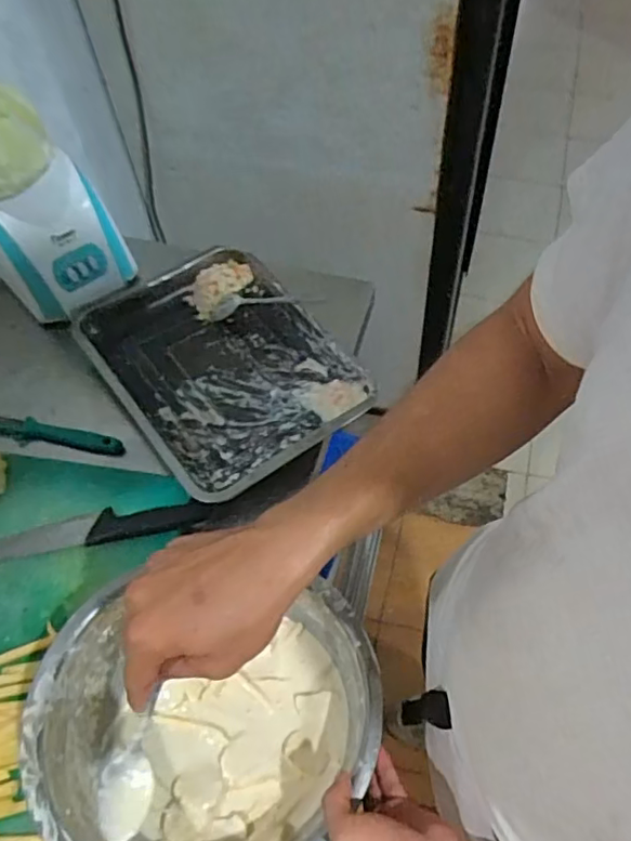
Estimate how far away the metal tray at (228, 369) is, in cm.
79.2
